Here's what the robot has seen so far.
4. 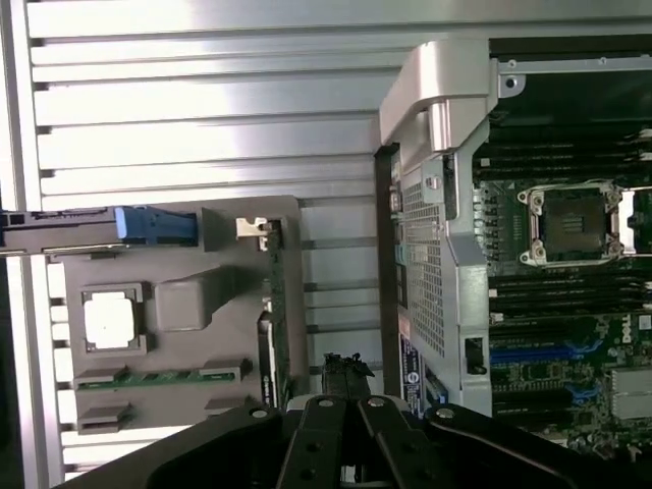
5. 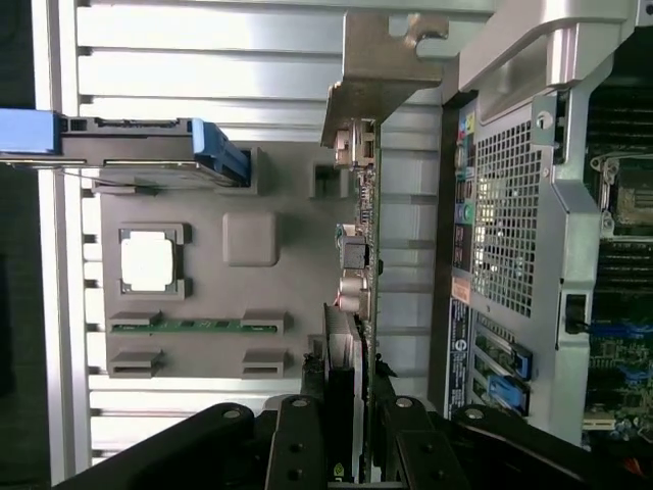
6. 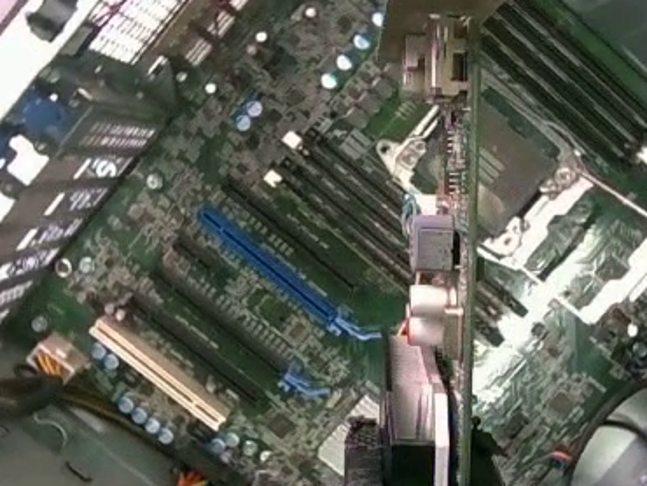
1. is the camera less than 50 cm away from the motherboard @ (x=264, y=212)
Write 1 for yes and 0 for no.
1
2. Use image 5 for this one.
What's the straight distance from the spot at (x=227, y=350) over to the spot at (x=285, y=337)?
5.3 cm
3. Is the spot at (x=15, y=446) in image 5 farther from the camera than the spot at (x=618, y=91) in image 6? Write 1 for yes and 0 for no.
1
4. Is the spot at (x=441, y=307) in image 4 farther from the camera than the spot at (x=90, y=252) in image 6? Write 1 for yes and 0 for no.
0
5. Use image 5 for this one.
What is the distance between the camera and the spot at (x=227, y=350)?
35.8 cm
